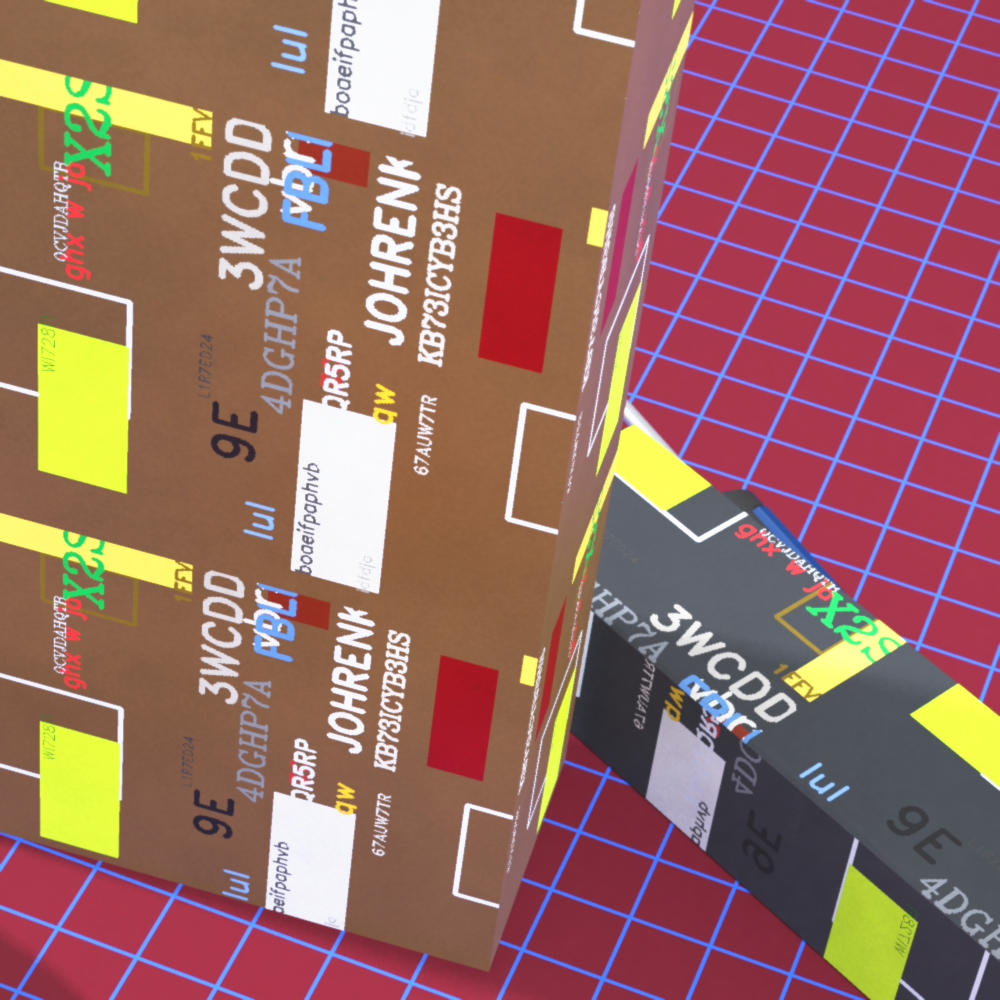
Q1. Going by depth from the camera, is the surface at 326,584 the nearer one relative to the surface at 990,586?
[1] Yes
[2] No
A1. [1] Yes

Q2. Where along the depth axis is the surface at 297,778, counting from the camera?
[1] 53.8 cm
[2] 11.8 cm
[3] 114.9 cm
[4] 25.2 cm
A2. [1] 53.8 cm

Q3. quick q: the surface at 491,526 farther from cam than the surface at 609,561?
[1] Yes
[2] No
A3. [2] No

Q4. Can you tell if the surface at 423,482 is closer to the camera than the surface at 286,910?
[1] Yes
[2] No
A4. [1] Yes

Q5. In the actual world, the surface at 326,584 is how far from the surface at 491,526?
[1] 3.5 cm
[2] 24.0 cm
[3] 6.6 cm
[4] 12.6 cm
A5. [1] 3.5 cm

